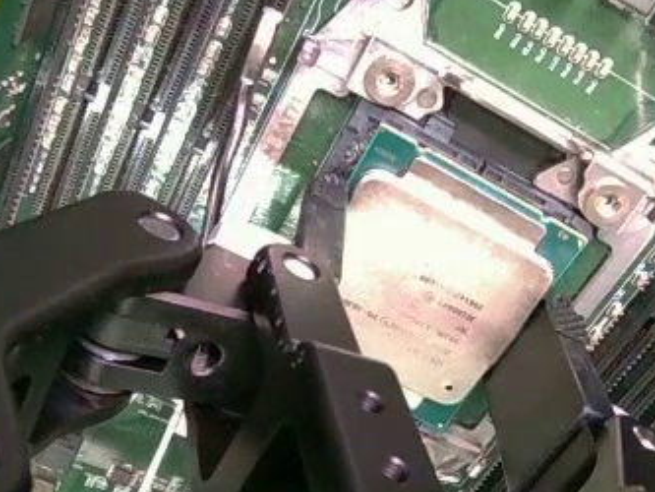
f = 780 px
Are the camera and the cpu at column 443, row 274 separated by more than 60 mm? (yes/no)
yes
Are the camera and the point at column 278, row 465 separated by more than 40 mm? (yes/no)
yes
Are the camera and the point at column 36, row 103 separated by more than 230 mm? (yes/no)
no
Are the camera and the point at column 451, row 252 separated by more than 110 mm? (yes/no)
yes
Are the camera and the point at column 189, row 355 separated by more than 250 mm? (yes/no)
no
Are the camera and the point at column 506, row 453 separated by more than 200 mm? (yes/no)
no
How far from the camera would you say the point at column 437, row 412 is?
166 mm
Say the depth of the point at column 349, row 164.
144 mm
